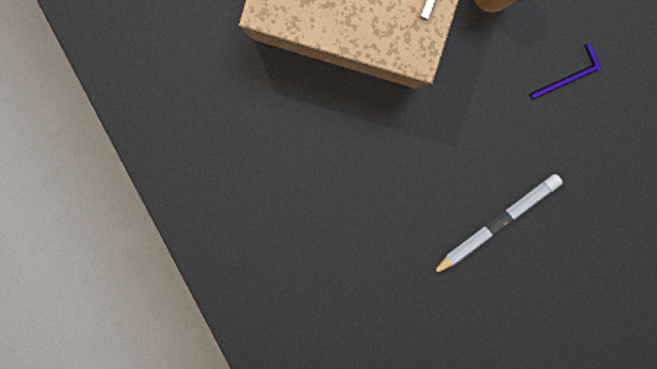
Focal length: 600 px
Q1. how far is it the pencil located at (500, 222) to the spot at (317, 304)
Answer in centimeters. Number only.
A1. 13.1

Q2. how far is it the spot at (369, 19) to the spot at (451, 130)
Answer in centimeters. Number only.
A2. 10.5

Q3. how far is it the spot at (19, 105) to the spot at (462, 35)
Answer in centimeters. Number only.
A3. 94.4

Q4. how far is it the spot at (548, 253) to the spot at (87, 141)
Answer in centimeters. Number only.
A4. 90.1

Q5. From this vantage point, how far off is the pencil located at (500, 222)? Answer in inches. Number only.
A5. 15.2

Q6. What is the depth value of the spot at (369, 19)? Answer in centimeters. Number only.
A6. 31.5

